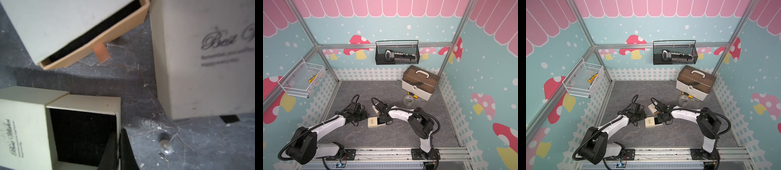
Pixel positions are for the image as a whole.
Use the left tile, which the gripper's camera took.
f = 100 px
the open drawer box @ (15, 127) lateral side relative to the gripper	Left.
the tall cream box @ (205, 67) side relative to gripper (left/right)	Right.
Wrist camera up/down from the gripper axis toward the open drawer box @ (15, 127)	Up.
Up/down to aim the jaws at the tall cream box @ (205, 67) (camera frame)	Up.
